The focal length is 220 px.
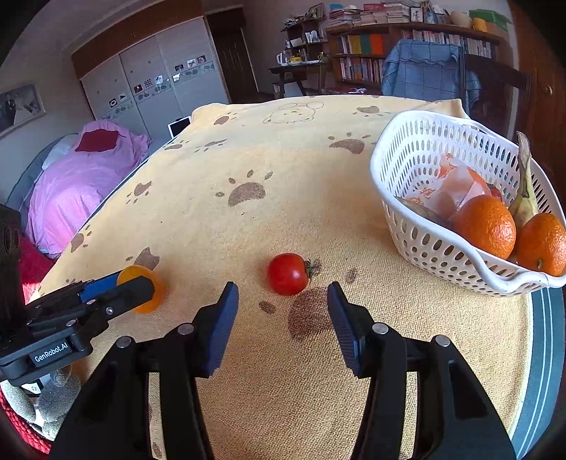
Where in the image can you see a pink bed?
(81,188)

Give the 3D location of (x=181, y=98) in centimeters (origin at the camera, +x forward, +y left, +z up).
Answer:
(285.7, 166.2, 218.6)

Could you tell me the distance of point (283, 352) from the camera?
123 mm

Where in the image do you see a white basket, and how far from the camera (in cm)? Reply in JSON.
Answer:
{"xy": [418, 227], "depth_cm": 8.3}

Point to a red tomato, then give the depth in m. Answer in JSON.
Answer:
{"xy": [288, 274], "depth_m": 0.137}

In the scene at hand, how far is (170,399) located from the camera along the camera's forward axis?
4.1 cm

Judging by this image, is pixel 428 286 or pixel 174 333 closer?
pixel 174 333

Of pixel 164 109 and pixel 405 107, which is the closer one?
pixel 405 107

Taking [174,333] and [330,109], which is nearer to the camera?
[174,333]

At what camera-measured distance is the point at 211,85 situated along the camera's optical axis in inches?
114.77

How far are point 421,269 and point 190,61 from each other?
3961 millimetres

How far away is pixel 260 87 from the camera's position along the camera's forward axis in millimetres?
4315

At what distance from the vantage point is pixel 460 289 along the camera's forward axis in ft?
0.38

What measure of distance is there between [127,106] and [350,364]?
4.12 metres

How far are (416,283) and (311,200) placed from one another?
12.2cm

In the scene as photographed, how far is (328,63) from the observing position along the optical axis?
5.410 feet

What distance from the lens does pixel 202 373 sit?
0.199 ft

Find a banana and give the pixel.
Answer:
(525, 191)

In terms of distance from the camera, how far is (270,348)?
0.13 metres

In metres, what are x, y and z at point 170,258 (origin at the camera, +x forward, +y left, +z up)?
(0.200, 0.114, -0.028)

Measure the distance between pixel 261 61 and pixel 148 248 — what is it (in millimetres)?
4996
